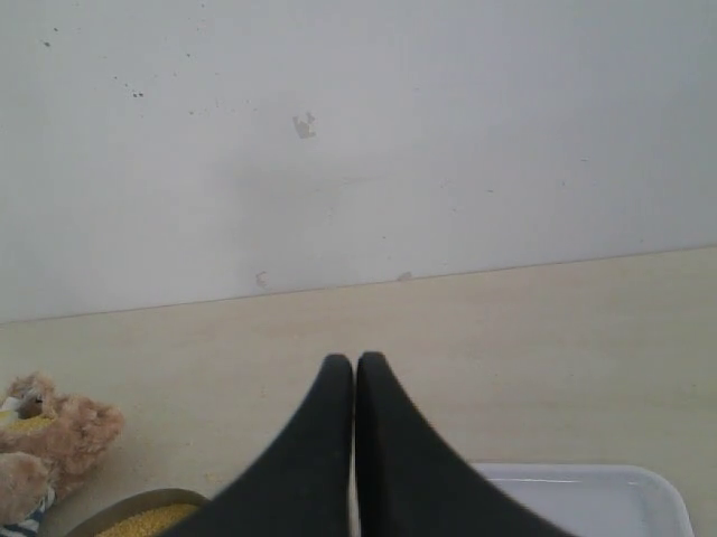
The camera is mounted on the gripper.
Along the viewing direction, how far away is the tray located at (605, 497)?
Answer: 0.387 m
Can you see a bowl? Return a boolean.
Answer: True
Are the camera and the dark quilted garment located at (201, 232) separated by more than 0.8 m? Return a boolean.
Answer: Not in this picture
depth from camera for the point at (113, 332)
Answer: 0.817 m
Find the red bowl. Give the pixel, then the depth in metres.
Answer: No red bowl in view
